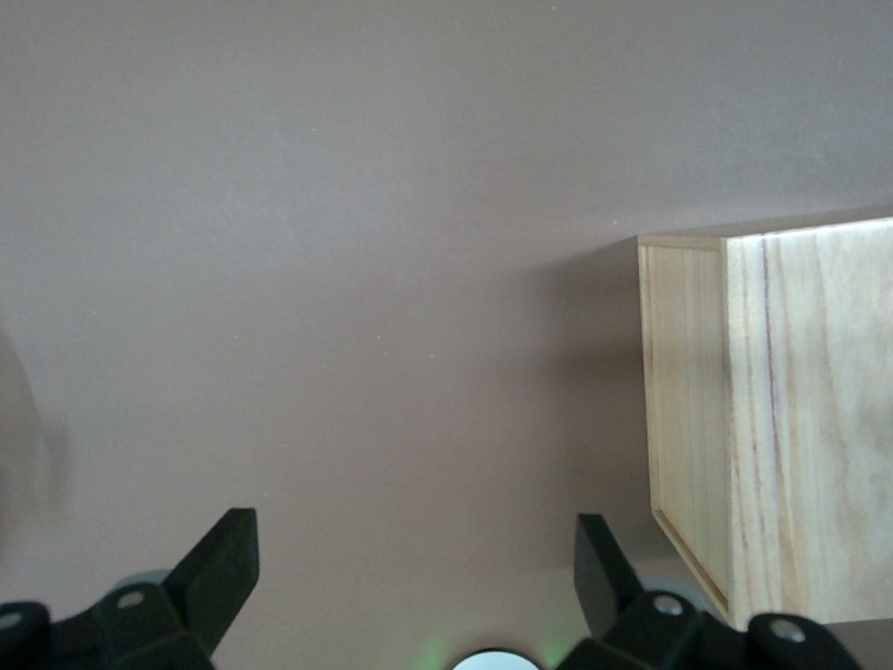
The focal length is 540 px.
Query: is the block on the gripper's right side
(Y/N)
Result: Y
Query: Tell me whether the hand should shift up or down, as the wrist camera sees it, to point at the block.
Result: The answer is up.
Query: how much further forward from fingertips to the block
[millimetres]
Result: The block is 254 millimeters ahead.
